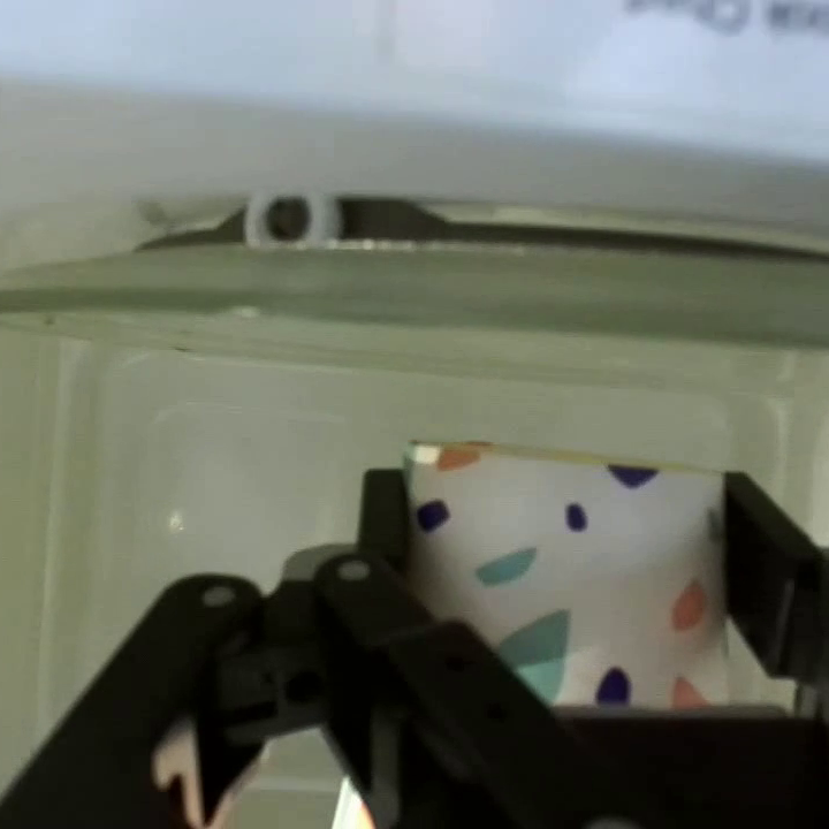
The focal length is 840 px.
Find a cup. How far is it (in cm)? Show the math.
Pixel: (575, 588)
Edge pixels: (410, 571), (724, 581)
Apparent size = √((724 - 410)² + (581 - 571)²) = 314 px
Real size ≈ 5.3 cm
Depth = focal length · real size / apparent size = 840 · 5.3 / 314 = 14.2 cm
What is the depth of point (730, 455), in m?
0.37
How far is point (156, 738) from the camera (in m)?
0.09
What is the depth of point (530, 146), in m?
0.07
